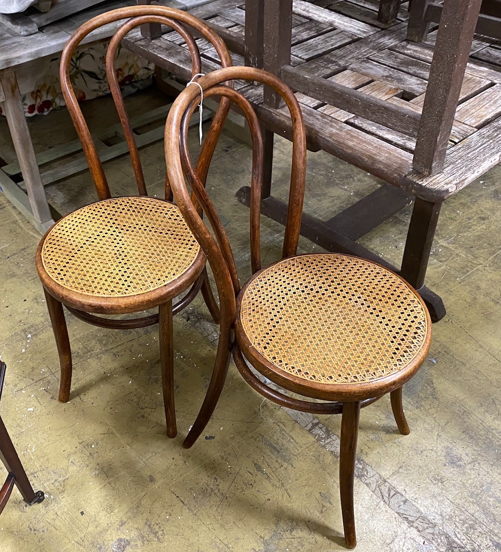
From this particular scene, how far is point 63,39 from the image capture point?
201 cm

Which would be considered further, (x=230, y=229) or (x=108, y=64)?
(x=230, y=229)

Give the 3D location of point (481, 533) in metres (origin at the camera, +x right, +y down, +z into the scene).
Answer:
(0.56, 0.63, 1.40)

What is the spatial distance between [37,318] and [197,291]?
0.67m

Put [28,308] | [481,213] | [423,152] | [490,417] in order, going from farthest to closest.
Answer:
[481,213]
[28,308]
[490,417]
[423,152]

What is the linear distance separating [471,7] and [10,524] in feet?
5.05

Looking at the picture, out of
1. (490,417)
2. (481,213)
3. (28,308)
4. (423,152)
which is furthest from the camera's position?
(481,213)

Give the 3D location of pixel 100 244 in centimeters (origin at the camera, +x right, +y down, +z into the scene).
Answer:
(-39, -8, 147)

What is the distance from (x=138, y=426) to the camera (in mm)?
1623

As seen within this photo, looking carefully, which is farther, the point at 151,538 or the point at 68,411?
the point at 68,411

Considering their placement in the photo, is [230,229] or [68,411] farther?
[230,229]

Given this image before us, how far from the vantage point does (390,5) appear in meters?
1.98

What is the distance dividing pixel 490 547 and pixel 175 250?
105 centimetres

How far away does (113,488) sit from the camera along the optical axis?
1.48 m

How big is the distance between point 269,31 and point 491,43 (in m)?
0.88

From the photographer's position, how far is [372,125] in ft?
5.31

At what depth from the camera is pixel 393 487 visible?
1.48 m

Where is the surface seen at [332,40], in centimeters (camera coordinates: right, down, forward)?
(27, -79, 193)

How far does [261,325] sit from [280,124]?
66cm

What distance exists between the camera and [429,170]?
1.37 metres

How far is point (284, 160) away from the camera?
2.67 metres

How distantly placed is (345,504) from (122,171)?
1815mm

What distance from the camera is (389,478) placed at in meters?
1.50
